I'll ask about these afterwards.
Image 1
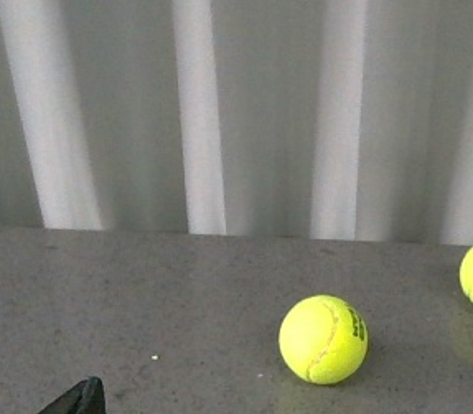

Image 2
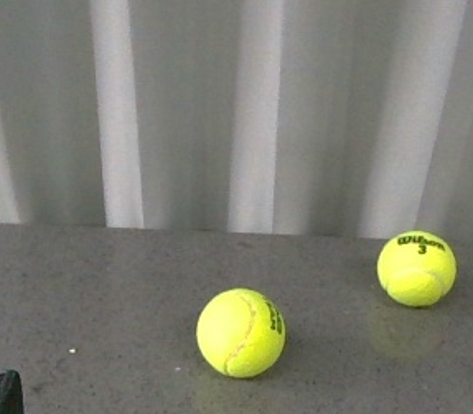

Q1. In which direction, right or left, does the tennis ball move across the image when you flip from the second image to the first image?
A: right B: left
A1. A

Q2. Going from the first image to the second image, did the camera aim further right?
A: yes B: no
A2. A

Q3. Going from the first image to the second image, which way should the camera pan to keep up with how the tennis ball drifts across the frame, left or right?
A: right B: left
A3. B

